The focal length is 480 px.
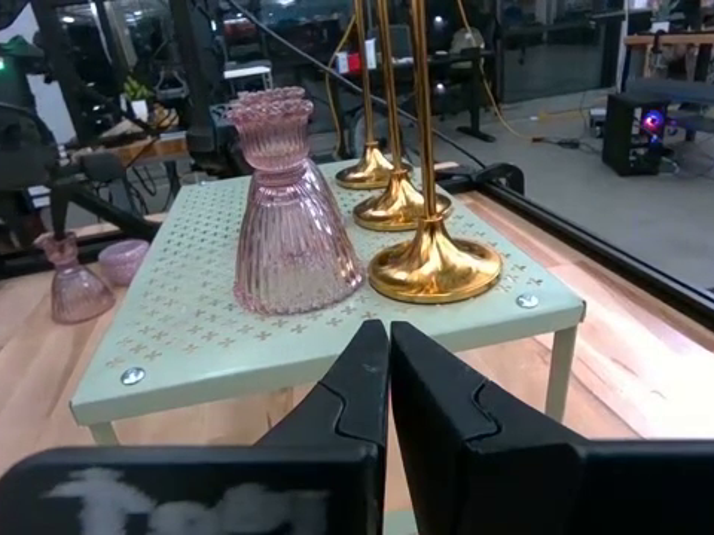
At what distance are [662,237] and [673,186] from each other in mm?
808

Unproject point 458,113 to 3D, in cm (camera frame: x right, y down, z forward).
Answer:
(104.2, -157.8, 496.8)

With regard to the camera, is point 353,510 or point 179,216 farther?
point 179,216

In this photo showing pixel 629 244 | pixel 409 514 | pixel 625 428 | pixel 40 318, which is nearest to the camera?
pixel 409 514

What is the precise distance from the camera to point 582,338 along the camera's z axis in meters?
0.41

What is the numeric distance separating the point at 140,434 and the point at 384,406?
350 millimetres

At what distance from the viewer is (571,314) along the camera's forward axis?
211mm

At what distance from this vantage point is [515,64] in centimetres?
494.3

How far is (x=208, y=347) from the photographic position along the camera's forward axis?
0.689ft

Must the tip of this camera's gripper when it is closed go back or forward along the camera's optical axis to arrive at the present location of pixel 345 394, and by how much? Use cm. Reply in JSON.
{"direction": "back", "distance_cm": 3.8}

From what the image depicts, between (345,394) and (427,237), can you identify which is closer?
(345,394)

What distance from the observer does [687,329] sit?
0.40 m

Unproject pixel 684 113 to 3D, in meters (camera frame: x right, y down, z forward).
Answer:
(2.235, -1.049, 3.295)

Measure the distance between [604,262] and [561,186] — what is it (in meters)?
2.94

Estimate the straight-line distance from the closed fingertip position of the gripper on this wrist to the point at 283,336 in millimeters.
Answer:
111

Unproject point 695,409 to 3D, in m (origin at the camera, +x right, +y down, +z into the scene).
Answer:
(0.226, 0.095, 0.323)

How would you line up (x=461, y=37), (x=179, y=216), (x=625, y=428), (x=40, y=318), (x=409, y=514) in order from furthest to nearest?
(x=461, y=37), (x=40, y=318), (x=179, y=216), (x=625, y=428), (x=409, y=514)

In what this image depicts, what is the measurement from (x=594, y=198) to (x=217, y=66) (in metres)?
2.84

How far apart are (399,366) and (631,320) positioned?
402mm

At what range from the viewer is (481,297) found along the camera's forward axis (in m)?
0.22

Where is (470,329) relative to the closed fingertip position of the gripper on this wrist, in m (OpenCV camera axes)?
(0.039, 0.007, 0.095)

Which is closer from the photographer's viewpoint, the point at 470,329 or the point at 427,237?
the point at 470,329

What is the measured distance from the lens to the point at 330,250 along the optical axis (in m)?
0.23

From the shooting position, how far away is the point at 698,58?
3.10 m

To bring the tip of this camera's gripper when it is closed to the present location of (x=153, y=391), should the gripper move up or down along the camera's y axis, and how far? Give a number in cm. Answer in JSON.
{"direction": "down", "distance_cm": 3.0}

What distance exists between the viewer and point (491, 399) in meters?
0.07

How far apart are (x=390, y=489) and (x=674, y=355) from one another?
0.25 metres
